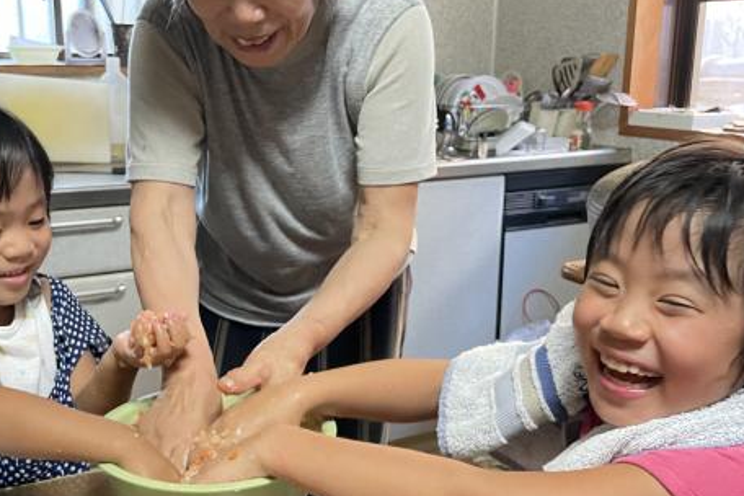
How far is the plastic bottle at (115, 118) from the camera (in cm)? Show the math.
Edge pixels: (111, 56), (123, 168)
Actual size ≈ 32.7 cm
Apparent size = √((123 − 111)² + (168 − 56)²) = 113 px
Focal length ≈ 870 px
Distance = focal length × actual size ÷ apparent size = 870 × 32.7 ÷ 113 = 251.8 cm
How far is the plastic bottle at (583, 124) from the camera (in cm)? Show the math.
Edge pixels: (584, 100), (580, 149)
Actual size ≈ 17.9 cm
Apparent size = √((584 − 580)² + (149 − 100)²) = 49 px
Distance = focal length × actual size ÷ apparent size = 870 × 17.9 ÷ 49 = 317.8 cm
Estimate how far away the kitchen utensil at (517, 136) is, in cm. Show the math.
Edge pixels: (495, 155), (532, 124)
Actual size ≈ 16.3 cm
Apparent size = √((532 − 495)² + (155 − 124)²) = 48 px
Distance = focal length × actual size ÷ apparent size = 870 × 16.3 ÷ 48 = 295.4 cm
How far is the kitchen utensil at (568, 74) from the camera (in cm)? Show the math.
Edge pixels: (566, 56), (566, 97)
Actual size ≈ 15.2 cm
Apparent size = 97 − 56 = 41 px
Distance = focal length × actual size ÷ apparent size = 870 × 15.2 ÷ 41 = 322.5 cm
